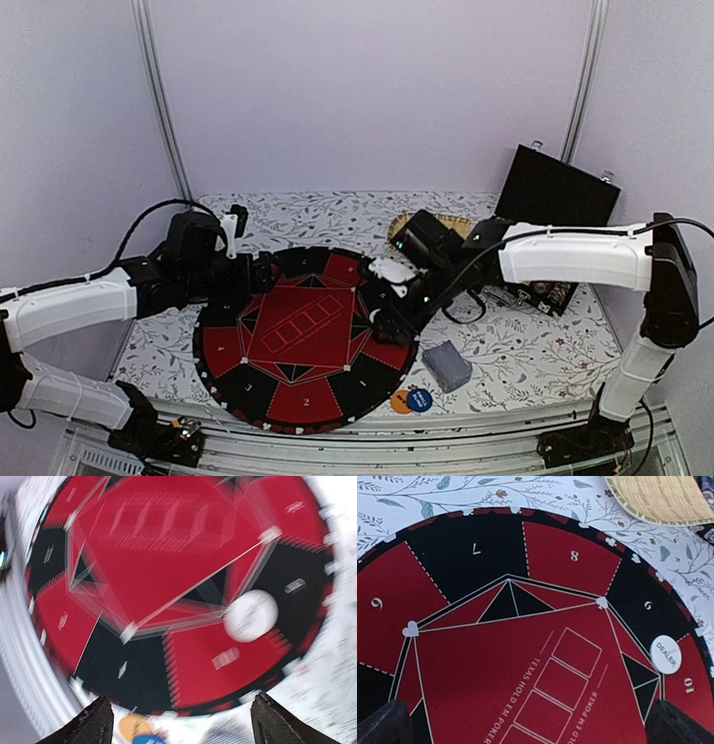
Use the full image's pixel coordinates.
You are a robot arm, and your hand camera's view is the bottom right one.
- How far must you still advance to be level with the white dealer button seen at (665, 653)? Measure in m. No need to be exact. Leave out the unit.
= 0.17
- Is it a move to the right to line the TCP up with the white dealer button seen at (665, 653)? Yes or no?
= yes
